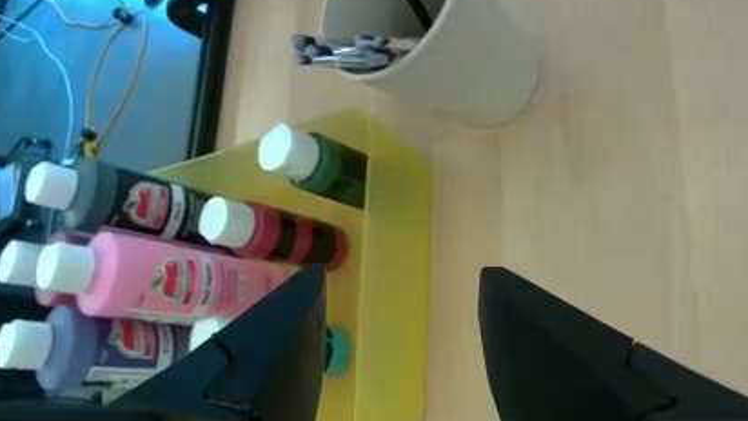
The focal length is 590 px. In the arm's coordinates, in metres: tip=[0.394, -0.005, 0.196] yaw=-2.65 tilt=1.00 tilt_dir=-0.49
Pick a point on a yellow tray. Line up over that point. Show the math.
Yellow tray: at (371, 407)
Going straight down, the gripper lands at: (682, 380)
Error right in the image ~ -0.128 m
Error up in the image ~ -0.006 m
Image right, in the arm's axes = (cos(yaw), sin(yaw)) = (cos(-2.65), sin(-2.65)) = (-0.882, -0.472)
Image up, in the arm's axes = (-sin(yaw), cos(yaw)) = (0.472, -0.882)
Move = error right * image right + error up * image up = -0.128 * (-0.882, -0.472) + (-0.006) * (0.472, -0.882) = (0.110, 0.066) m
Goal = tip + move = (0.394, -0.005) + (0.110, 0.066) = (0.504, 0.061) m
Distance to move = sqrt(0.110**2 + 0.066**2) = 0.128 m
Lined up before the move (within 0.02 m)? 0.128 >= 0.02, so no
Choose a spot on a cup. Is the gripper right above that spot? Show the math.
Cup: at (463, 75)
Going straight down, the gripper lands at: (682, 380)
Error right in the image ~ -0.049 m
Error up in the image ~ 0.140 m
Image right, in the arm's axes = (cos(yaw), sin(yaw)) = (cos(-2.65), sin(-2.65)) = (-0.882, -0.472)
Image up, in the arm's axes = (-sin(yaw), cos(yaw)) = (0.472, -0.882)
Move = error right * image right + error up * image up = -0.049 * (-0.882, -0.472) + 0.140 * (0.472, -0.882) = (0.109, -0.100) m
Goal = tip + move = (0.394, -0.005) + (0.109, -0.100) = (0.503, -0.105) m
Distance to move = sqrt(0.109**2 + (-0.100)**2) = 0.148 m
Lined up (within 0.02 m)? 0.148 >= 0.02, so no
